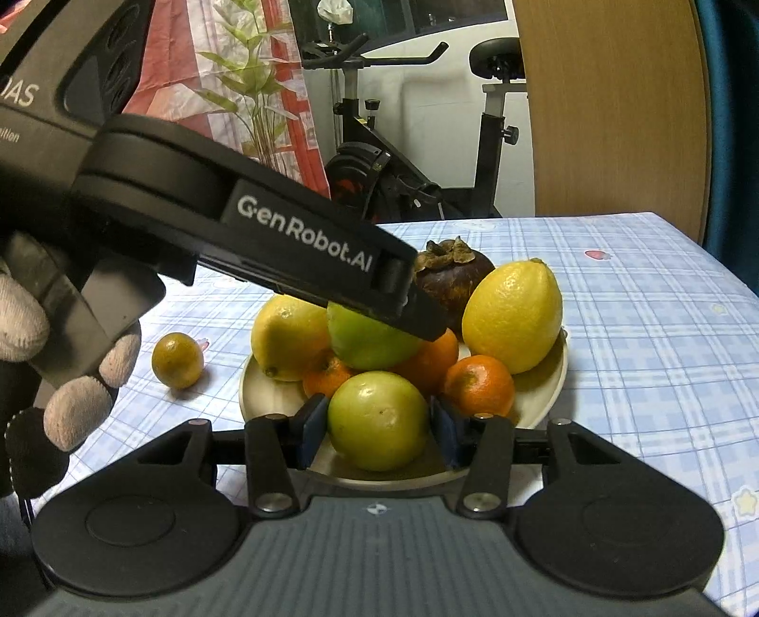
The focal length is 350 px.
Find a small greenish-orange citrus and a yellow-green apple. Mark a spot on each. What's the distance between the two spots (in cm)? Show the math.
Small greenish-orange citrus: at (178, 361), depth ≈ 22.4 cm
Yellow-green apple: at (377, 427), depth ≈ 11.6 cm
Offset across the image ≈ 14.3 cm
Depth offset = 22.4 - 11.6 = 10.8 cm
Distance = √(offset across the image² + depth offset²) = √(14.3² + 10.8²) = 17.9 cm
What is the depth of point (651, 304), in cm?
21.8
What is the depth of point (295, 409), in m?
0.19
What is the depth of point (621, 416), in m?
0.15
